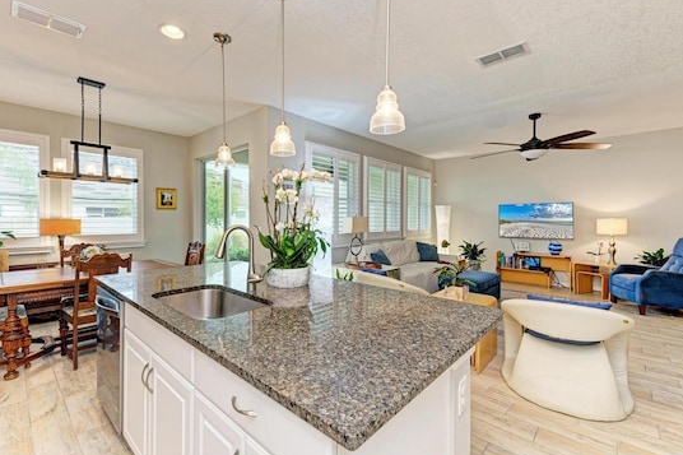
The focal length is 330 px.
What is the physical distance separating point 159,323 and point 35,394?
6.62ft

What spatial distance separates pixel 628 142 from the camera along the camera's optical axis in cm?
571

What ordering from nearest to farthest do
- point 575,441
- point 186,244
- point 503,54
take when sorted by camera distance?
point 575,441, point 503,54, point 186,244

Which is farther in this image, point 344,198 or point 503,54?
point 344,198

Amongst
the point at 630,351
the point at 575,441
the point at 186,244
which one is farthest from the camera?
the point at 186,244

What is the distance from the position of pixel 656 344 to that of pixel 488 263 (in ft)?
12.0

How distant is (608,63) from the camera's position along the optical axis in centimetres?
298

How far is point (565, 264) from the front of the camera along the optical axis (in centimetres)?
619

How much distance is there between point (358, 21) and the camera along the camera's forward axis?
224 centimetres

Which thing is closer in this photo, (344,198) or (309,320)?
(309,320)

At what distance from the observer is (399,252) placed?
5.75 m

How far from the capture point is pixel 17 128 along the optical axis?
376 centimetres

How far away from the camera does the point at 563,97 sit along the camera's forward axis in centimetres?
382

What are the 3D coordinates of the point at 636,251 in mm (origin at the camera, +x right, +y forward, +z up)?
(4922, 5756, -387)

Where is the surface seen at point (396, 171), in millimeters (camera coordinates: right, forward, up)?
(1072, 6455, 1124)

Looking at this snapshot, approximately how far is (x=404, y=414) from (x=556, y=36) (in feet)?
9.58

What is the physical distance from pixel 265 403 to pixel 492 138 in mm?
6000

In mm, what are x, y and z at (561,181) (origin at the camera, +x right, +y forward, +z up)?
(4136, 6362, 887)

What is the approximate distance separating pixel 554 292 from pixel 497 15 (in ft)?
17.1

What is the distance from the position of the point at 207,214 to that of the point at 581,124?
19.7 ft

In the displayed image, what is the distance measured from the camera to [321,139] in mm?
4758

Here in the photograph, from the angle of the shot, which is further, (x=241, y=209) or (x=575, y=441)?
(x=241, y=209)

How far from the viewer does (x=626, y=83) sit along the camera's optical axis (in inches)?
136
